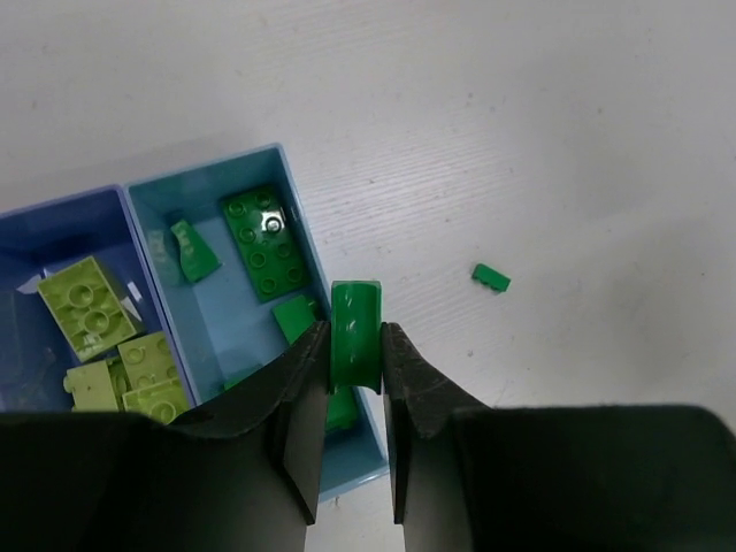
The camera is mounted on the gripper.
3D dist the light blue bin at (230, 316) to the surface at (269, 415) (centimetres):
20.5
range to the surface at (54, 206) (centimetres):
19.4
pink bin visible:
no
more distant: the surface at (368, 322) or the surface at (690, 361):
surface at (690, 361)
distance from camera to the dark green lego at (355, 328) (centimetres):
13.9
